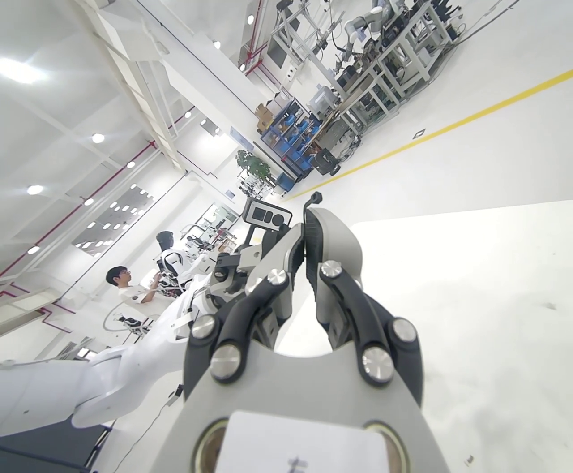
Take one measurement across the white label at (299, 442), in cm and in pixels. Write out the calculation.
Real size ≈ 3.6 cm
Opposite edges: (223, 442), (384, 442)
Size in the image = 384 - 223 = 161 px
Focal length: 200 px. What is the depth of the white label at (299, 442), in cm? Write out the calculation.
Depth = focal length · real size / size in the image = 200 · 3.6 / 161 = 4.5 cm
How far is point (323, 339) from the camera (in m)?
0.49
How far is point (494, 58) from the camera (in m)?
2.05
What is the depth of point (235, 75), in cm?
430.5
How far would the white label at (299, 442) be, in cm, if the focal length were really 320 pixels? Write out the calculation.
Depth = focal length · real size / size in the image = 320 · 3.6 / 161 = 7.2 cm
